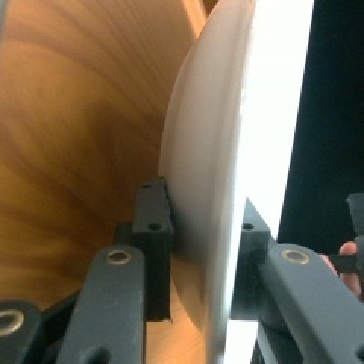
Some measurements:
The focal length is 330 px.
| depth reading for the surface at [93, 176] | 11.5 cm |
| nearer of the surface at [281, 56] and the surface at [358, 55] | the surface at [281, 56] |
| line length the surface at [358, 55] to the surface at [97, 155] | 140.0 cm |
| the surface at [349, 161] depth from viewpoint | 121.2 cm |
